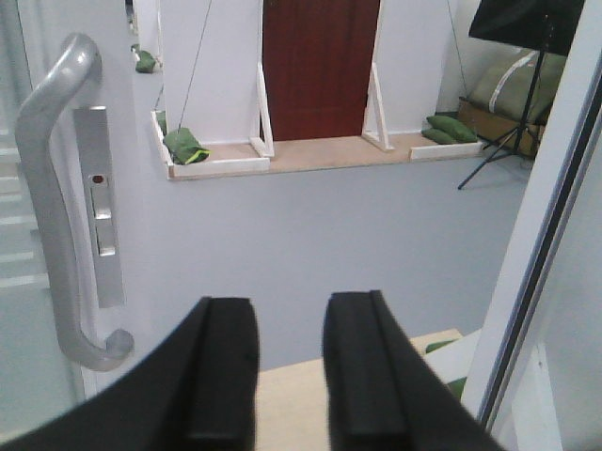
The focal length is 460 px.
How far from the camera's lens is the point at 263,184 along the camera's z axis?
270.9 centimetres

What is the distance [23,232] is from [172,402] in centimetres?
41.4

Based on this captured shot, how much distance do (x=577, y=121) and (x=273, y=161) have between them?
2.422 meters

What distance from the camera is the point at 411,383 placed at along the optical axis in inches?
3.25

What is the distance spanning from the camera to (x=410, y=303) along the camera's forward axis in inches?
71.88

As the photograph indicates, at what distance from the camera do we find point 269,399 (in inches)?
53.53

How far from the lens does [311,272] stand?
195.9cm

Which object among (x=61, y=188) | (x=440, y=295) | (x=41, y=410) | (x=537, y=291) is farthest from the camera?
(x=440, y=295)

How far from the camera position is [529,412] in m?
0.806

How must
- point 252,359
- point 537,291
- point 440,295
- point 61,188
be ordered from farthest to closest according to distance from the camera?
1. point 440,295
2. point 537,291
3. point 61,188
4. point 252,359

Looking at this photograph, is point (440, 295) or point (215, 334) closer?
point (215, 334)

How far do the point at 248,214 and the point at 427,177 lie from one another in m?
1.260

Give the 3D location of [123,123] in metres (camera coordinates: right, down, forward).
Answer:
(-0.147, -0.073, 0.416)

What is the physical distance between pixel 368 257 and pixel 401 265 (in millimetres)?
147

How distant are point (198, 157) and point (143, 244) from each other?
2283mm

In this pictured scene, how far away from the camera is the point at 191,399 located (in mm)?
82

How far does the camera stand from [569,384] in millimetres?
753

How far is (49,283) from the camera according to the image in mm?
408

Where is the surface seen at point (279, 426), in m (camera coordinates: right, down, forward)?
(-0.024, 0.608, 1.283)

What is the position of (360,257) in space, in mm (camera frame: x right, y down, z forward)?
(323, 238, 2084)

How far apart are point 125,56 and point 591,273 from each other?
789 mm

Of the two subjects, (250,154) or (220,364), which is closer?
(220,364)

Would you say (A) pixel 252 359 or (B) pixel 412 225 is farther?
(B) pixel 412 225
